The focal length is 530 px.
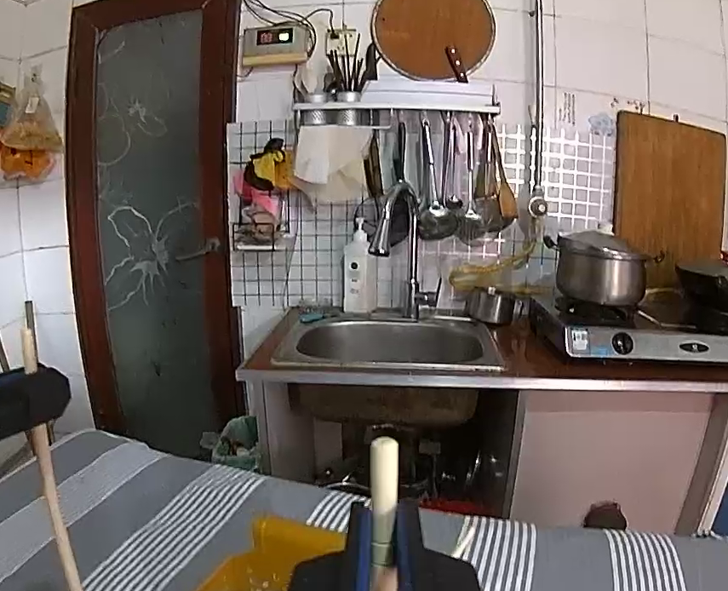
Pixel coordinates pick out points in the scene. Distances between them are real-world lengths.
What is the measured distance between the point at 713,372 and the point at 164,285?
5.511ft

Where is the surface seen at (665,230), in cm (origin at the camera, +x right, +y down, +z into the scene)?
(97.3, -24.5, 150.2)

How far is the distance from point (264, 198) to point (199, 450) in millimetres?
972

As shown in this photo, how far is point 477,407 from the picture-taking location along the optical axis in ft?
4.356

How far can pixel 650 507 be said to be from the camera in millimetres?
1185

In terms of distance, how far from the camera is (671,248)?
1.510 meters

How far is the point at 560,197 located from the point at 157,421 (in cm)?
161.4

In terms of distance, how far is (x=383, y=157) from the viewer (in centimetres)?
151.1

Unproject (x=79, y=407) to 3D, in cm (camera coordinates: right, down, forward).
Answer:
(-112.0, 40.0, 180.4)

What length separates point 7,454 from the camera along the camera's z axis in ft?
4.978

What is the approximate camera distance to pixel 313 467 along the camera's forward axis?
1661 millimetres

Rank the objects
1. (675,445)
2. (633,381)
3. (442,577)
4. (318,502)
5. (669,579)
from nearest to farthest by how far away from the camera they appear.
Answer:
(442,577)
(669,579)
(318,502)
(633,381)
(675,445)

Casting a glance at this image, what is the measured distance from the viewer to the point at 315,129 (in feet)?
4.612

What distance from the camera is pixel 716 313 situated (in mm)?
1187

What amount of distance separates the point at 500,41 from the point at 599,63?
0.329 meters

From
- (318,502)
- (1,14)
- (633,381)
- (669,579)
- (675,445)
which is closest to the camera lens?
(669,579)

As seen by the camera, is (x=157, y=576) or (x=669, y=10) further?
(x=669, y=10)

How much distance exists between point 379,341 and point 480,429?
0.379 m

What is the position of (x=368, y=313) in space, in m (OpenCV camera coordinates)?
(0.013, 0.054, 1.543)

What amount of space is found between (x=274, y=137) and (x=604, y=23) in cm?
112.8

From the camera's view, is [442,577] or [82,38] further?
[82,38]

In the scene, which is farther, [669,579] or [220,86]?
[220,86]

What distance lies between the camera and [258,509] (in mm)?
588
